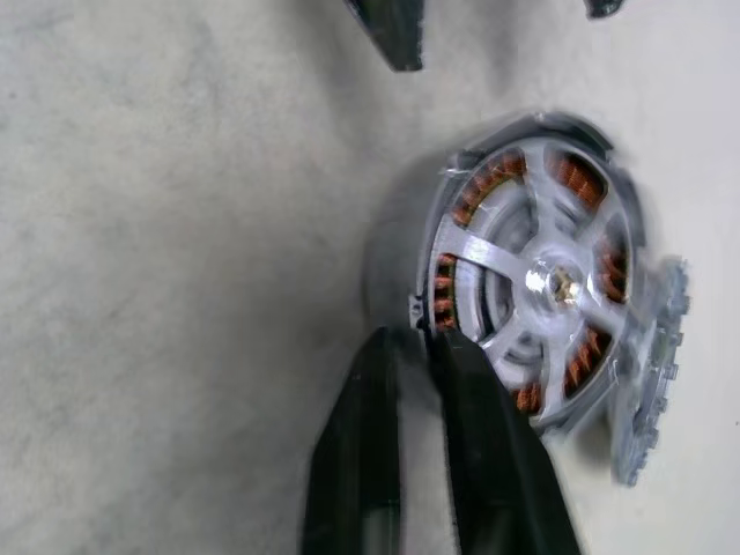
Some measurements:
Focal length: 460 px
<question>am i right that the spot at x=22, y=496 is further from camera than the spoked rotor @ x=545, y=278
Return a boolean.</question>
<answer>false</answer>
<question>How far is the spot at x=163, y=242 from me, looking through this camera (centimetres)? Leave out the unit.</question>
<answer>9.0</answer>
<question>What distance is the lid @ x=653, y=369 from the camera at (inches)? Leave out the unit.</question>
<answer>6.1</answer>
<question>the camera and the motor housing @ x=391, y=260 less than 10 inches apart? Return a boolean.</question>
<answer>true</answer>
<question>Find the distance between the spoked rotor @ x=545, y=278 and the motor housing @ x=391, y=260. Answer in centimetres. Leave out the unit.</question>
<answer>3.7</answer>
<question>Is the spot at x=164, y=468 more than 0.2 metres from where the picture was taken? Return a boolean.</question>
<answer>false</answer>
